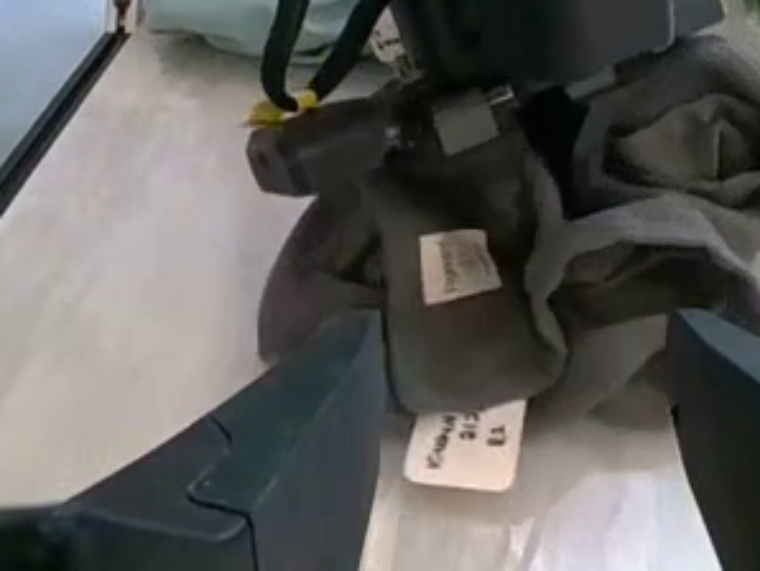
I'm about to grab the white tag at [455, 258]. How wide is it? Reply in plain English. 0.9 inches or so.
What is the maximum extent of the paper tag at [467, 442]? Reply in plain English. Roughly 1.3 inches at its longest.
Does the paper tag at [467, 442] stretch wider than 0.5 inches? yes
